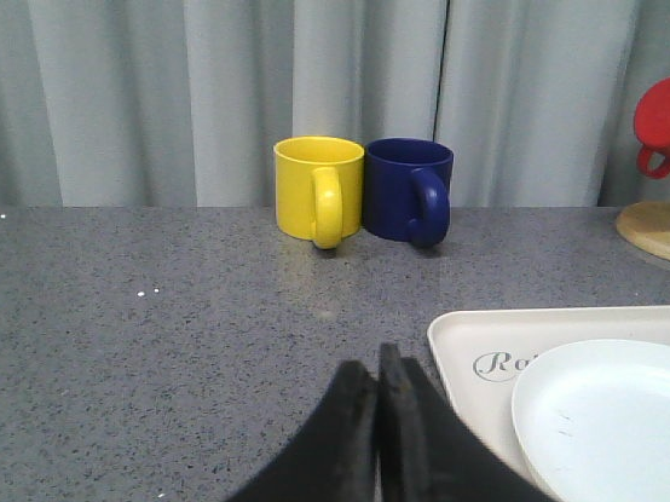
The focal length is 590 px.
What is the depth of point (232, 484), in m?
0.312
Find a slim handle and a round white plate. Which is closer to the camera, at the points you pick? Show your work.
Slim handle: at (427, 230), depth ≈ 55.0 cm
Round white plate: at (639, 434), depth ≈ 35.8 cm
Comparison: 35.8 < 55.0
Closer to the camera: round white plate
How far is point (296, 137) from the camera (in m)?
0.622
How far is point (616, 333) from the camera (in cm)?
45.6
